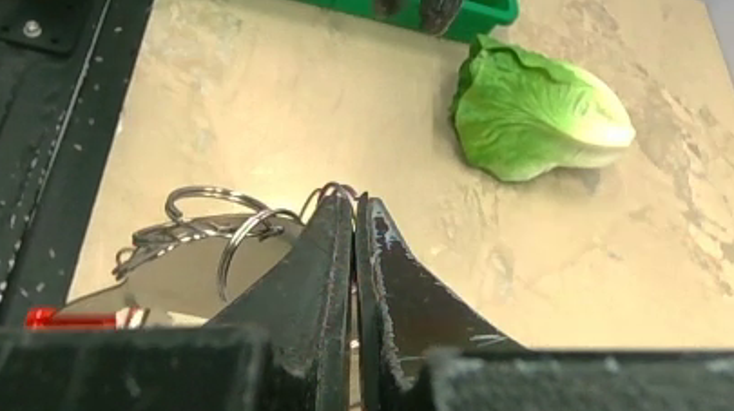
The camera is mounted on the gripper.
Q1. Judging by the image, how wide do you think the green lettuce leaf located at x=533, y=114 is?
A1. 11.7 cm or so.

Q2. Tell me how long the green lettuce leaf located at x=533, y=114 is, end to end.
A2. Roughly 16.6 cm at its longest.

